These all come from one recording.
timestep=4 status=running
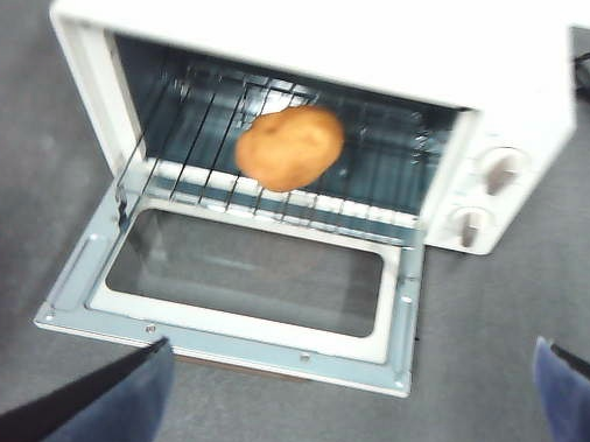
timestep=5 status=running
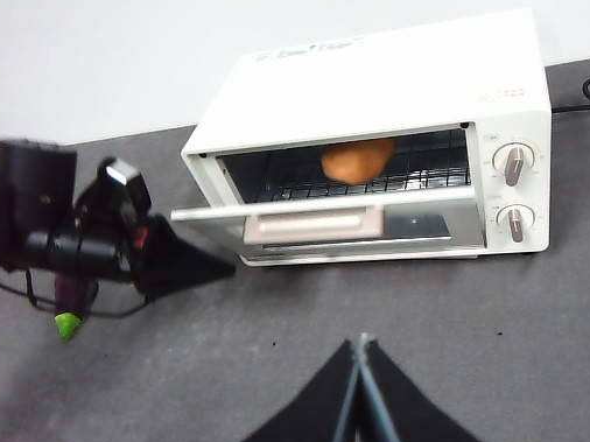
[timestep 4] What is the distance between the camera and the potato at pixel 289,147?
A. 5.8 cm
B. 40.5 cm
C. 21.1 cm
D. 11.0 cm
B
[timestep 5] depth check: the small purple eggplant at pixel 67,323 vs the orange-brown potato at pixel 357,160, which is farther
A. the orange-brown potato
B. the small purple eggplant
B
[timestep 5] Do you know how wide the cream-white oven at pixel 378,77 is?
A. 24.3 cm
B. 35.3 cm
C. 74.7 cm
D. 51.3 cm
B
